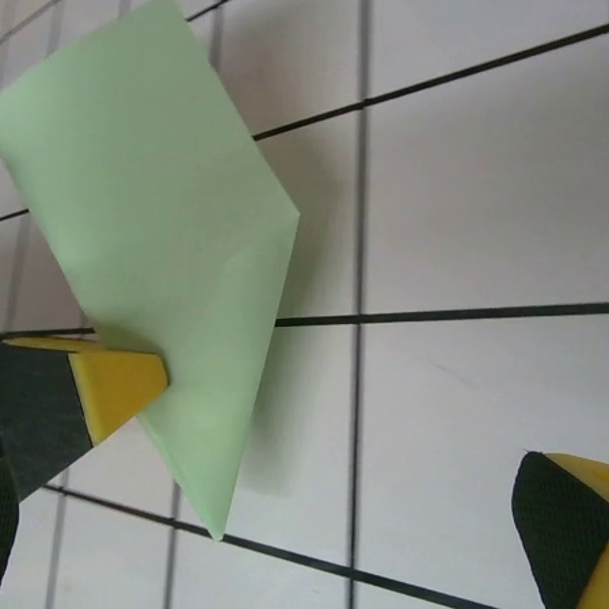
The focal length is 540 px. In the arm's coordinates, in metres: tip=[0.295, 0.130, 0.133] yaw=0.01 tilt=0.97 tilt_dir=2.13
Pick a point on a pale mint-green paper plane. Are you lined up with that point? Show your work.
Pale mint-green paper plane: pixel (159, 205)
Going straight down, the gripper lands at: (481, 472)
Offset right in the picture ≈ -0.089 m
Offset up in the picture ≈ 0.105 m
Picture right, in the arm's axes = (cos(yaw), sin(yaw)) = (cos(0.01), sin(0.01)) = (1.000, 0.010)
Picture up, in the arm's axes = (-sin(yaw), cos(yaw)) = (-0.010, 1.000)
Move = offset right × picture right + offset up × picture up = -0.089 × (1.000, 0.010) + 0.105 × (-0.010, 1.000) = (-0.090, 0.104) m
Goal = tip + move = (0.295, 0.130) + (-0.090, 0.104) = (0.205, 0.234) m
Distance to move = √((-0.090)² + 0.104²) = 0.138 m
Lined up (within 0.02 m)? 0.138 ≥ 0.02, so no
